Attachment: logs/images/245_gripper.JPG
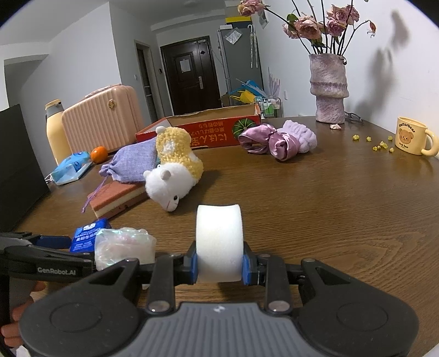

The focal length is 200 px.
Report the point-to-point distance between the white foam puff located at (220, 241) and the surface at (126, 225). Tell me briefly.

Roughly 209mm in a straight line.

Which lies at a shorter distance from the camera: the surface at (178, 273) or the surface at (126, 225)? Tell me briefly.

The surface at (178, 273).

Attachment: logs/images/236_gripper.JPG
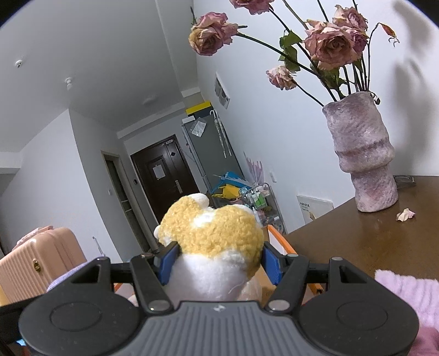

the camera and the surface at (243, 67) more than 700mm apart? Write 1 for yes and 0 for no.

1

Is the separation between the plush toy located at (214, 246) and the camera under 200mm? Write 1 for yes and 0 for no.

1

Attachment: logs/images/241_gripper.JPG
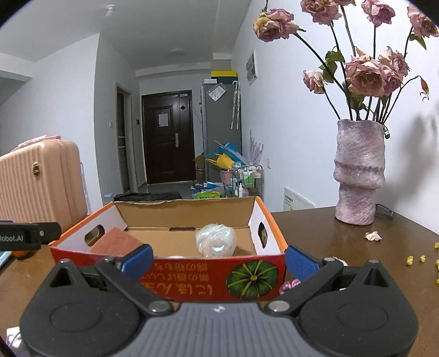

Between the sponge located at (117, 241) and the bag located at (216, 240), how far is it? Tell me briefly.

My estimate is 151mm.

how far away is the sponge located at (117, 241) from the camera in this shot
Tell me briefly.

About 277mm.

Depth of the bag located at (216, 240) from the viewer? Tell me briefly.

About 287mm.

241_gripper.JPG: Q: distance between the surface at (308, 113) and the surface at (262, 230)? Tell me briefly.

I'd say 950mm.

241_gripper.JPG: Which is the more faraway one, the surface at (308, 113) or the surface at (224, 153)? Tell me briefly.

My answer is the surface at (224, 153).

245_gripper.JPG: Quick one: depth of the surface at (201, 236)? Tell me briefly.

Somewhere near 118mm.

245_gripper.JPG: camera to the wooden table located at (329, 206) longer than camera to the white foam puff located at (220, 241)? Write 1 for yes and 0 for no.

1

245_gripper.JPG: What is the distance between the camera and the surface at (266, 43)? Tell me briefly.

The surface at (266, 43) sits about 1926mm away.

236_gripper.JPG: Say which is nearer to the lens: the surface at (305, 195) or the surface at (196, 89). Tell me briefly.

The surface at (305, 195) is closest.

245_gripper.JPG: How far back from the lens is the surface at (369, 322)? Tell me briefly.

39mm, roughly.

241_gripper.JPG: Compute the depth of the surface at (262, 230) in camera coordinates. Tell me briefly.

Somewhere near 331mm.

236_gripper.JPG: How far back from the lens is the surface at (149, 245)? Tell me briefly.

The depth is 3792mm.

